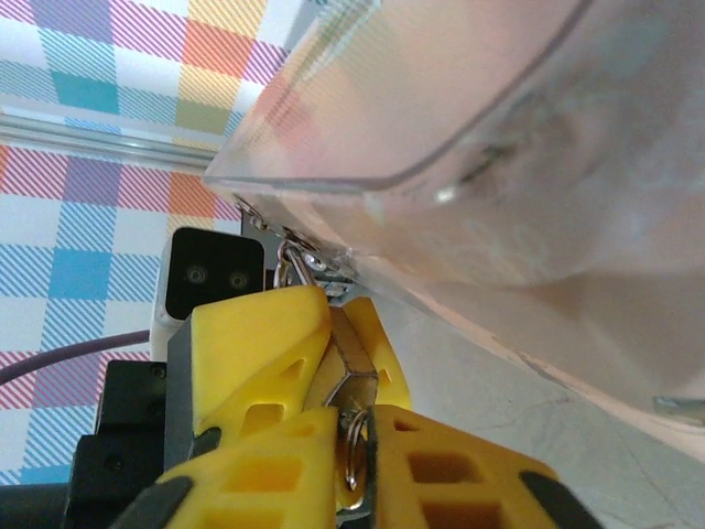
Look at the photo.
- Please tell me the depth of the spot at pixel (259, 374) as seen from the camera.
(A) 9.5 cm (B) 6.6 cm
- (A)
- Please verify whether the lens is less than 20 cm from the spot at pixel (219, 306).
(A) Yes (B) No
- (A)
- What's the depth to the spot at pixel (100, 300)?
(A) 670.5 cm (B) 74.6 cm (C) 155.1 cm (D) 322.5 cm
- (B)
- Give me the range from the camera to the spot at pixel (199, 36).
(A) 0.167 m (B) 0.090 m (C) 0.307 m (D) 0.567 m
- (D)
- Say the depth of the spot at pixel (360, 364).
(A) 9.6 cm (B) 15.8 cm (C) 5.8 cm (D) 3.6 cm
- (A)
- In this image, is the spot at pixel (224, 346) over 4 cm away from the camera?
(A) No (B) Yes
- (B)
